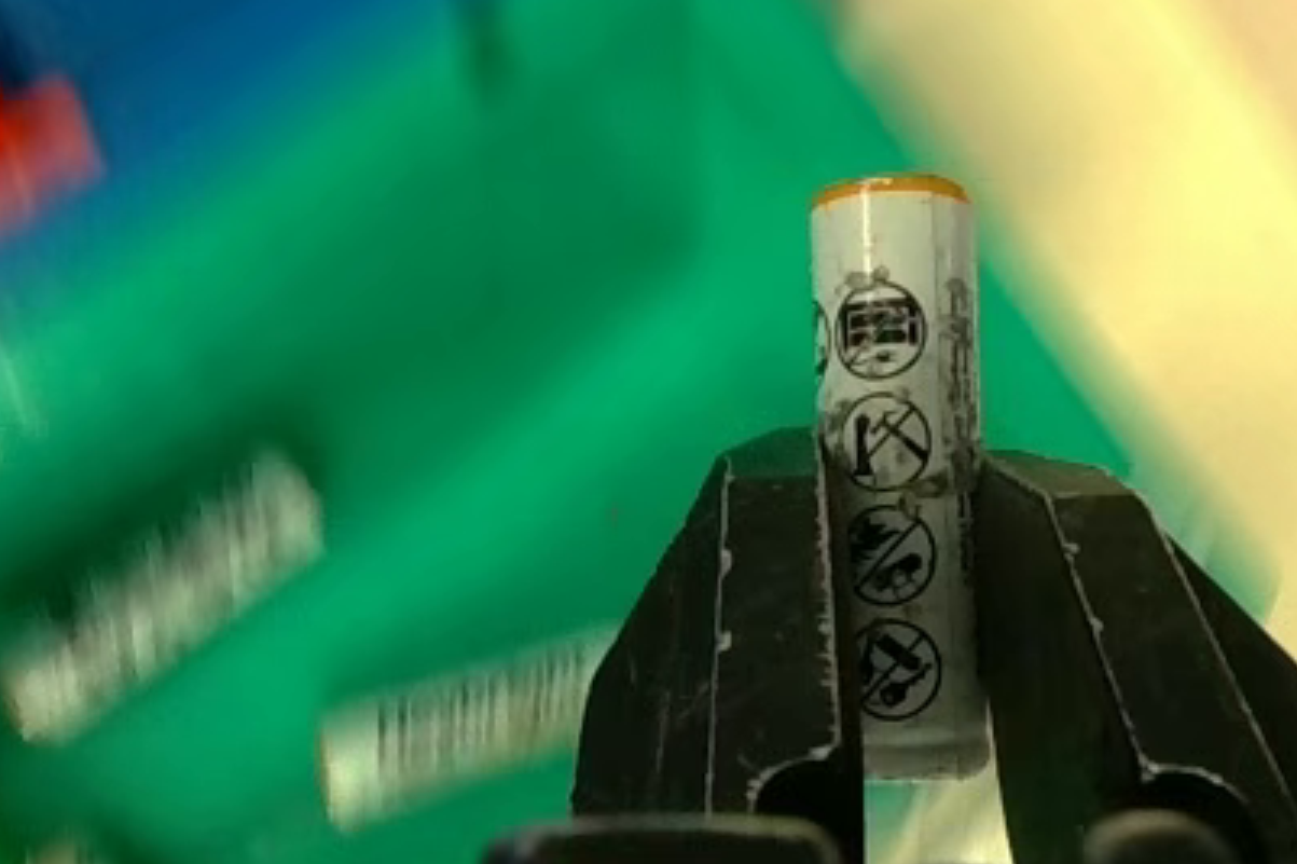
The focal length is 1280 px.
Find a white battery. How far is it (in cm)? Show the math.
Position in the image: (894, 237)
Endpoints: (891, 176), (907, 774)
Apparent size = √((907 − 891)² + (774 − 176)²) = 598 px
Real size ≈ 4.9 cm
Distance from the camera = focal length × real size / apparent size = 1280 × 4.9 / 598 = 10.5 cm
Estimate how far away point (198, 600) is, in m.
0.186
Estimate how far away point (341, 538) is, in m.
0.193
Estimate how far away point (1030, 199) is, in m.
0.232
